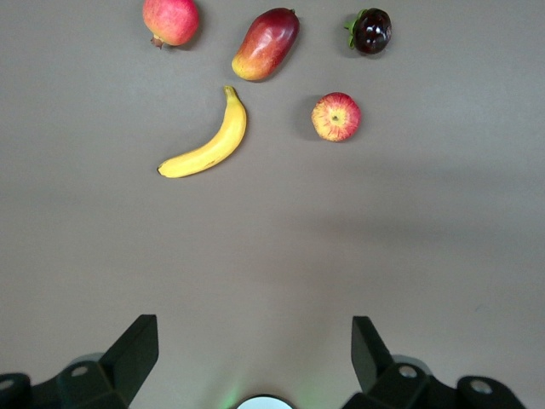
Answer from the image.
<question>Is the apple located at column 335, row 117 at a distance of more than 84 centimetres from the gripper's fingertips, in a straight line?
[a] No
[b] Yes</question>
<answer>[a]</answer>
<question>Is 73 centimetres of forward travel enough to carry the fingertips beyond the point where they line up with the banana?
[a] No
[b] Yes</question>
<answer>[b]</answer>
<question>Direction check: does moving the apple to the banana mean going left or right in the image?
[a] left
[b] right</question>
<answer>[a]</answer>
